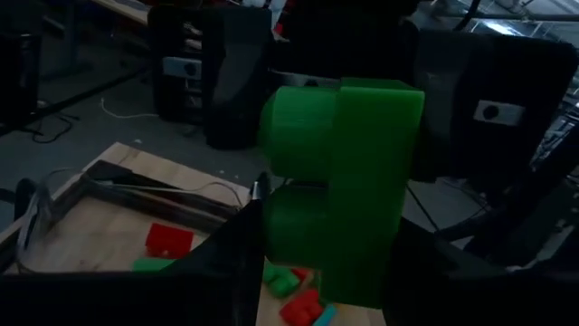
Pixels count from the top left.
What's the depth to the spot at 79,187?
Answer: Close to 47.0 cm.
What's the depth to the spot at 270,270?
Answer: Close to 48.7 cm.
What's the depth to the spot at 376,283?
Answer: Close to 8.4 cm.
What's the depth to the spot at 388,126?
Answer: Close to 7.0 cm.
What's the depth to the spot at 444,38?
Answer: Close to 10.4 cm.
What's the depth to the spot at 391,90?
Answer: Close to 6.8 cm.
